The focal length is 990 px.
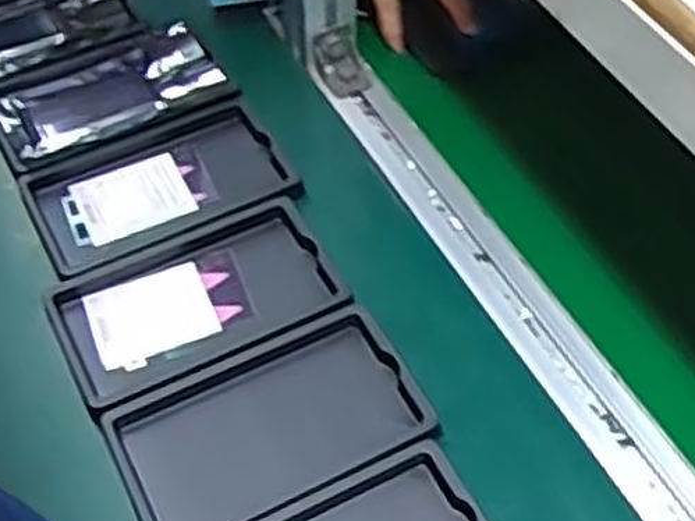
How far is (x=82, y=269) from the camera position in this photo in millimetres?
588

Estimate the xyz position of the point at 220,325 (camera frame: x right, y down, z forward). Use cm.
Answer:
(-7.3, 3.7, 57.3)

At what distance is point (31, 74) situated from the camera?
2.250 feet

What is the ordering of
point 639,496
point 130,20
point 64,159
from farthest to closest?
1. point 130,20
2. point 64,159
3. point 639,496

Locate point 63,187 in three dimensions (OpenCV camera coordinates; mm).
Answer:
(-179, -46, 629)

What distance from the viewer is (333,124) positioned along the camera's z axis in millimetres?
691

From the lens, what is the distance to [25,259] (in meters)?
0.595

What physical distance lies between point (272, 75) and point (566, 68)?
0.703 feet

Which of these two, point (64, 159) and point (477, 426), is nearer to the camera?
point (477, 426)

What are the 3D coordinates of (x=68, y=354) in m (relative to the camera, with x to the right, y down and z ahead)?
(-0.154, 0.052, 0.552)

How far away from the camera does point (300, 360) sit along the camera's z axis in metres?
0.556

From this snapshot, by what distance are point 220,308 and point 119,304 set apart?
0.199 ft

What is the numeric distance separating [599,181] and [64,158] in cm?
35.1

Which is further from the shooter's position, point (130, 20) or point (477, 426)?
point (130, 20)

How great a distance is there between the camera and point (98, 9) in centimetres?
73.1

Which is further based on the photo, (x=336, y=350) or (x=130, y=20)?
(x=130, y=20)

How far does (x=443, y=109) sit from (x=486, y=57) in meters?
0.048

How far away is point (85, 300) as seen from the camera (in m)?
0.581

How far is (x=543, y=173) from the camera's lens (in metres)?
0.679

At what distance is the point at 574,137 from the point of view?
0.666 meters

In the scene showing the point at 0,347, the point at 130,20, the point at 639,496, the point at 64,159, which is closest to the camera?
the point at 639,496

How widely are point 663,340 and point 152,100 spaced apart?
38.5cm

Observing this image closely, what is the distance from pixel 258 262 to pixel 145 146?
0.115 meters
